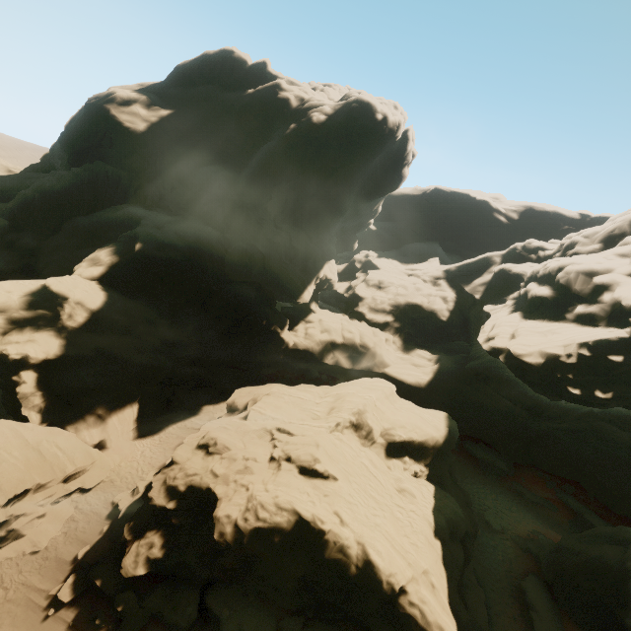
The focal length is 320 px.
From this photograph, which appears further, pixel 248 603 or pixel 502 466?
pixel 502 466

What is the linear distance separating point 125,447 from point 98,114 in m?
37.7

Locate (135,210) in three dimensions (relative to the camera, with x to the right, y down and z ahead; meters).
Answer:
(-19.60, -11.44, 34.38)

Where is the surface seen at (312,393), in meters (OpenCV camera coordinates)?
(-0.26, 5.89, 23.72)

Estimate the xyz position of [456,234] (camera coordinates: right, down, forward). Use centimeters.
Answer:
(3024, -1739, 6744)

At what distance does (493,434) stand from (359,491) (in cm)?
2267

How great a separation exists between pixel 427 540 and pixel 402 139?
1734 inches

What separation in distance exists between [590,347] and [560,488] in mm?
19222

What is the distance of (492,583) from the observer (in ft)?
65.9

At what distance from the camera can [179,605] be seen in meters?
14.7

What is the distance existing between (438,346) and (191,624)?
35939 mm

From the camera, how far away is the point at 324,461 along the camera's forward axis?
17.2 metres

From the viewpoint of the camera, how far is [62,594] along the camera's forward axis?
1507cm

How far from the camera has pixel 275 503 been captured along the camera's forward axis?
15.4 metres

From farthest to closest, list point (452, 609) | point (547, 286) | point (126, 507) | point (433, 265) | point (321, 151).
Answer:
point (433, 265), point (321, 151), point (547, 286), point (126, 507), point (452, 609)

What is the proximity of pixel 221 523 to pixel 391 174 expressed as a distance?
41944 mm

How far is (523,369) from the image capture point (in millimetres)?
21906

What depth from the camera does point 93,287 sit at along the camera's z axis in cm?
2498

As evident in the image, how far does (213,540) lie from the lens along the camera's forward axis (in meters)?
14.9

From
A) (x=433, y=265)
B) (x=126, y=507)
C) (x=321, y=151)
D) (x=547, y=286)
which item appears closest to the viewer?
(x=126, y=507)

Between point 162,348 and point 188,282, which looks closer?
point 162,348

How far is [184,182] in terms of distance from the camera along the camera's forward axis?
1522 inches

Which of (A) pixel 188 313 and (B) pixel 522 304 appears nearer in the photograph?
(A) pixel 188 313
